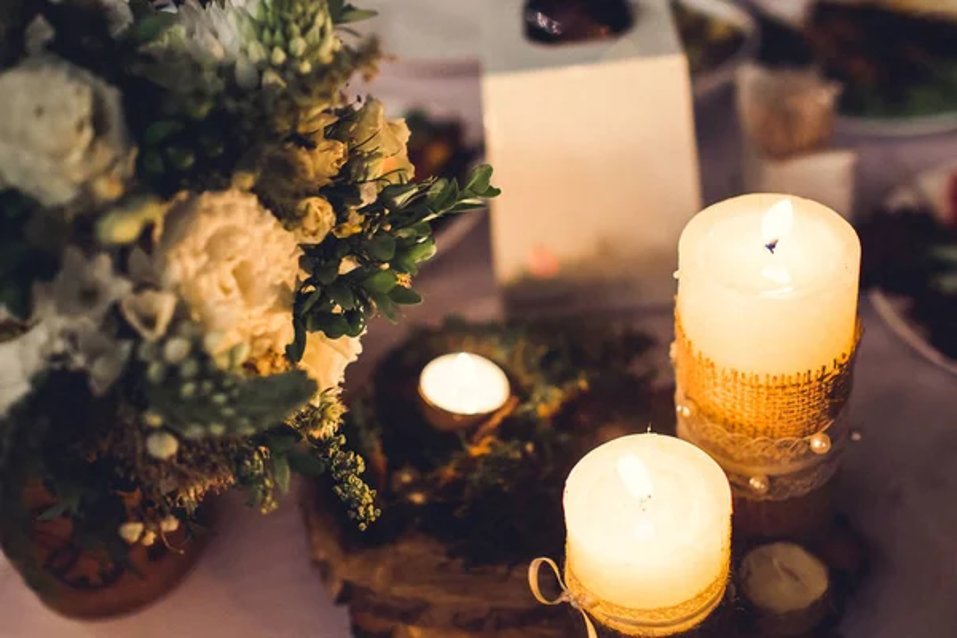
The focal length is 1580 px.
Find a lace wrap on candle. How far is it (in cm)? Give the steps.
Pixel: (764, 421)
Edge pixels: (677, 391), (842, 447)
Size in pixels = sqrt((842 - 677)^2 + (447 - 391)^2) = 174 px
Real size: about 7.6 cm
Depth = focal length * real size / size in pixels = 1580 * 7.6 / 174 = 69.0 cm
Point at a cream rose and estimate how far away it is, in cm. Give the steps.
Pixel: (232, 268)
Edge pixels: (189, 198), (281, 350)
Size in pixels = sqrt((281 - 189)^2 + (350 - 198)^2) = 178 px
Real size: about 6.4 cm
Depth = focal length * real size / size in pixels = 1580 * 6.4 / 178 = 56.8 cm
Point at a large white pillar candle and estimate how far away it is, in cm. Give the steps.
Pixel: (769, 284)
Edge pixels: (680, 252), (855, 316)
Size in pixels = sqrt((855 - 680)^2 + (316 - 252)^2) = 186 px
Real size: about 7.9 cm
Depth = focal length * real size / size in pixels = 1580 * 7.9 / 186 = 67.1 cm
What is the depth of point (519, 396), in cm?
76.9
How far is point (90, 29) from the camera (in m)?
0.569
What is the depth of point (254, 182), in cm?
57.9
